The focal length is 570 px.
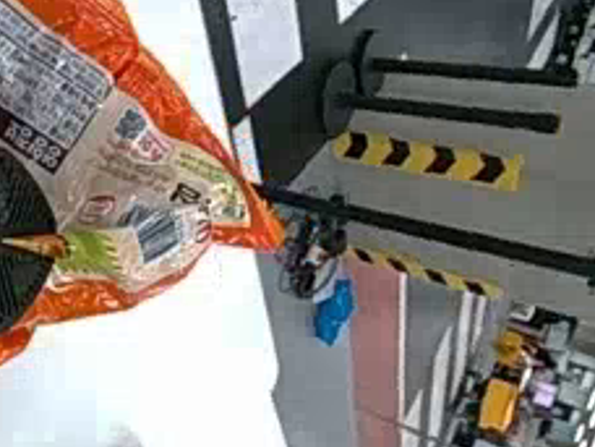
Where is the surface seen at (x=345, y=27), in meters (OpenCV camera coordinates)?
(0.199, -0.842, 2.496)

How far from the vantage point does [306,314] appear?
2870mm

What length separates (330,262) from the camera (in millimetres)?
2759

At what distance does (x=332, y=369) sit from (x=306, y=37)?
200.8cm

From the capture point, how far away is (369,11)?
2.67 metres

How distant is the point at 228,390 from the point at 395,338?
13.007ft

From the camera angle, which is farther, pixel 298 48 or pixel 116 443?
pixel 298 48

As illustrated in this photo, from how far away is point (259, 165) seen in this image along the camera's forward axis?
6.946ft

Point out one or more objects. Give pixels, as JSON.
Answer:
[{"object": "barcode", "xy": [157, 233]}]

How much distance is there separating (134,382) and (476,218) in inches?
85.06

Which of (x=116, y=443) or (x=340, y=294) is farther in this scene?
(x=340, y=294)

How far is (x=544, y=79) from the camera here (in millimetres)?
2451

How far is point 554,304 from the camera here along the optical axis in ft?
8.42

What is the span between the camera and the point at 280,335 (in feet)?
8.71

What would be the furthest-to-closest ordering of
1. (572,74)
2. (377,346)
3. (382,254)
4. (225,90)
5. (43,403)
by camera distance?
(377,346)
(382,254)
(572,74)
(225,90)
(43,403)

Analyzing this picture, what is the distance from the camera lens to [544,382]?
11.32m

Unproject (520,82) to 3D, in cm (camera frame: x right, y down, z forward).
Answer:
(91.8, -58.5, 248.7)

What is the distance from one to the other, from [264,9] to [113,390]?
165.8 centimetres
